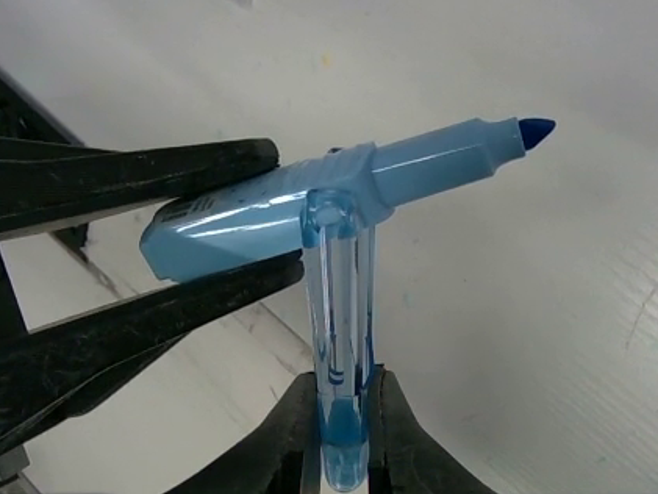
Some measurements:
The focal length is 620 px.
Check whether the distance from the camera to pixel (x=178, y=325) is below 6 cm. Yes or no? No.
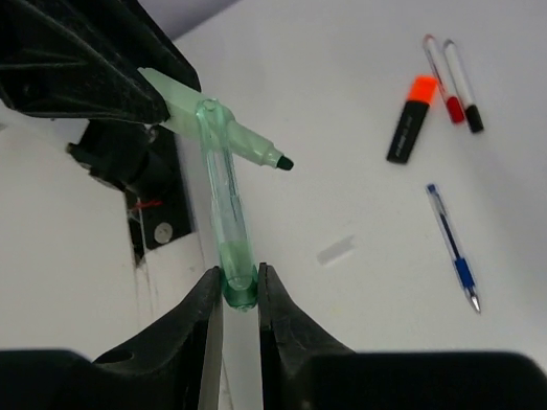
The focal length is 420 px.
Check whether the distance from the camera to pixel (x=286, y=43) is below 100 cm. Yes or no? Yes.
